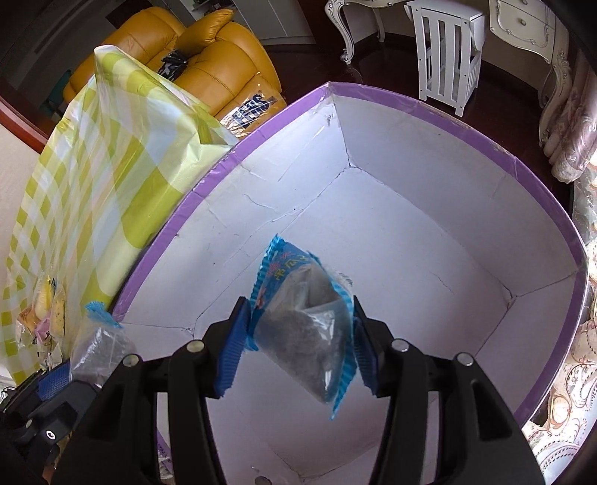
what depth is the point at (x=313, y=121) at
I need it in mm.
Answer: 175 millimeters
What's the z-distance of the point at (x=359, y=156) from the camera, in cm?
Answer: 22.5 centimeters
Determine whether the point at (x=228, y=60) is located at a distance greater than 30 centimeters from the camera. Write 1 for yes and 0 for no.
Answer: 1
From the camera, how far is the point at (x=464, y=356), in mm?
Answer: 62 millimeters
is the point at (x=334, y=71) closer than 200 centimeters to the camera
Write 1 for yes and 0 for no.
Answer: 1
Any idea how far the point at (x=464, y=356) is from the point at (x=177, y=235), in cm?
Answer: 20.1 centimeters
